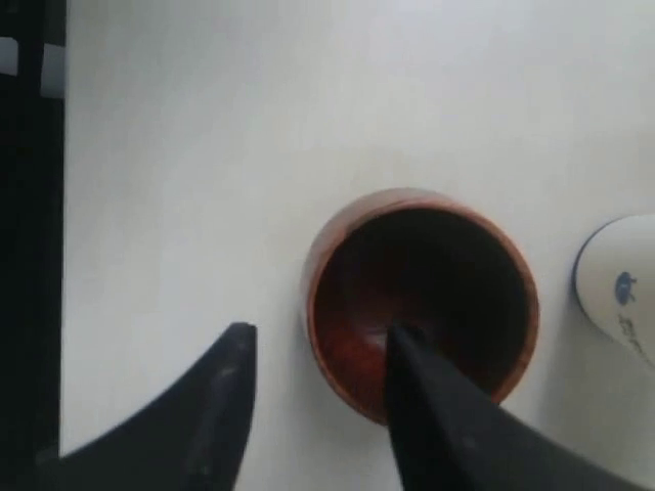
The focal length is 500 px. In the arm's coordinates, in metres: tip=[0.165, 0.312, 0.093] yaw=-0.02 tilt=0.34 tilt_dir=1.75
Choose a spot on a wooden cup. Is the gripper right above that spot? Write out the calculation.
Wooden cup: pixel (430, 265)
Where the gripper would land: (335, 297)
Offset right in the image ≈ 0.039 m
Offset up in the image ≈ 0.014 m
Image right, in the arm's axes = (cos(yaw), sin(yaw)) = (cos(-0.02), sin(-0.02)) = (1.000, -0.020)
Image up, in the arm's axes = (-sin(yaw), cos(yaw)) = (0.020, 1.000)
Move = offset right × image right + offset up × image up = 0.039 × (1.000, -0.020) + 0.014 × (0.020, 1.000) = (0.039, 0.013) m
New position = tip + move = (0.165, 0.312) + (0.039, 0.013) = (0.204, 0.325) m
Length of the move = √(0.039² + 0.013²) = 0.041 m
Lined up (within 0.02 m)? 0.041 ≥ 0.02, so no
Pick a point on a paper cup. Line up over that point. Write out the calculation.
Paper cup: pixel (619, 291)
Where the gripper would land: (335, 297)
Offset right in the image ≈ 0.099 m
Offset up in the image ≈ 0.010 m
Image right, in the arm's axes = (cos(yaw), sin(yaw)) = (cos(-0.02), sin(-0.02)) = (1.000, -0.020)
Image up, in the arm's axes = (-sin(yaw), cos(yaw)) = (0.020, 1.000)
Move = offset right × image right + offset up × image up = 0.099 × (1.000, -0.020) + 0.010 × (0.020, 1.000) = (0.099, 0.008) m
New position = tip + move = (0.165, 0.312) + (0.099, 0.008) = (0.264, 0.320) m
Length of the move = √(0.099² + 0.008²) = 0.099 m
Lined up before the move (within 0.02 m)? 0.099 ≥ 0.02, so no
